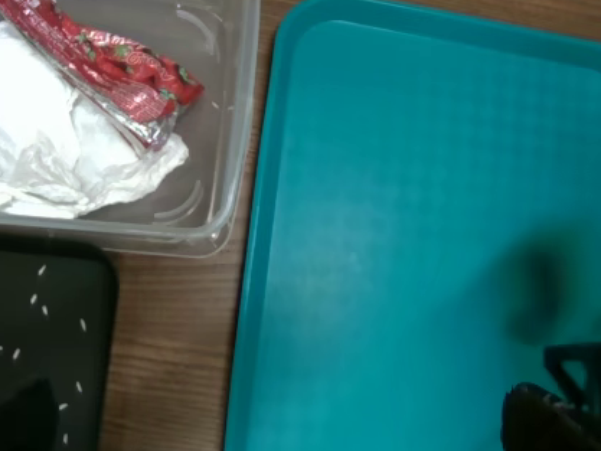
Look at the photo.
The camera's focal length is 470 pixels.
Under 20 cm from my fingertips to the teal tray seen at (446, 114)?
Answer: no
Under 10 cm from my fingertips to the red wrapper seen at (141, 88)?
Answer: no
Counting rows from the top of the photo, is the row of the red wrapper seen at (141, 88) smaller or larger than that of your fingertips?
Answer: smaller
